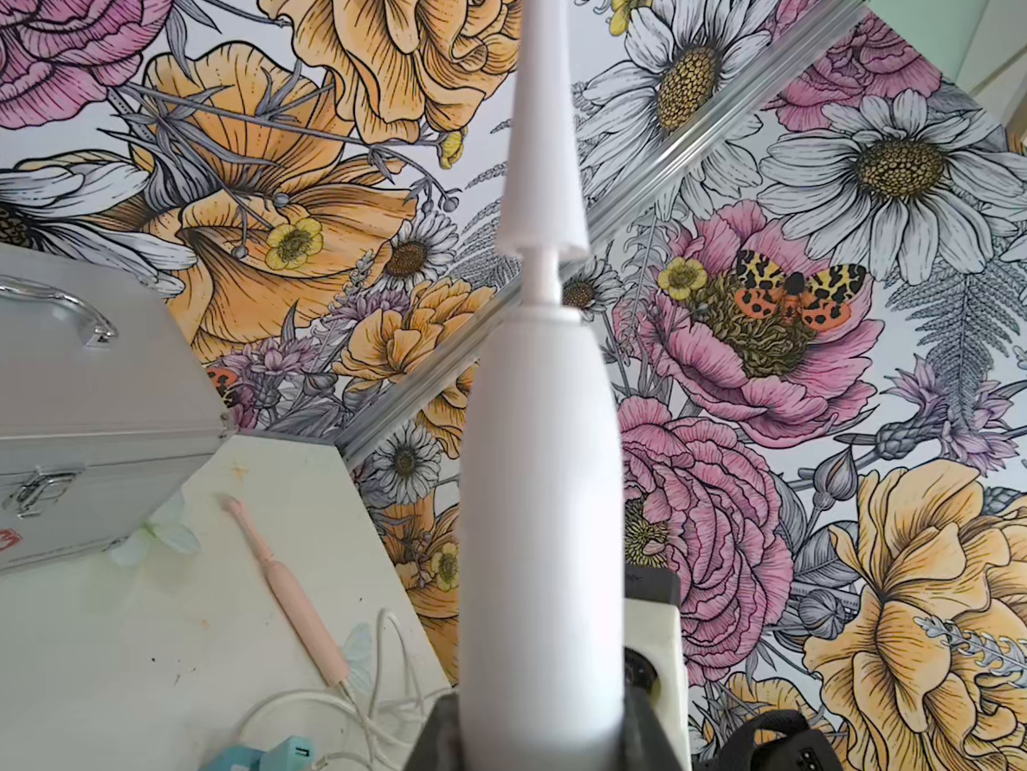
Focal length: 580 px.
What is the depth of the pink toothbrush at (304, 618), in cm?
61.1
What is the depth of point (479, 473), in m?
0.08
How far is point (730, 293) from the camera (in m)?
0.79
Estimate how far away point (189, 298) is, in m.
0.57
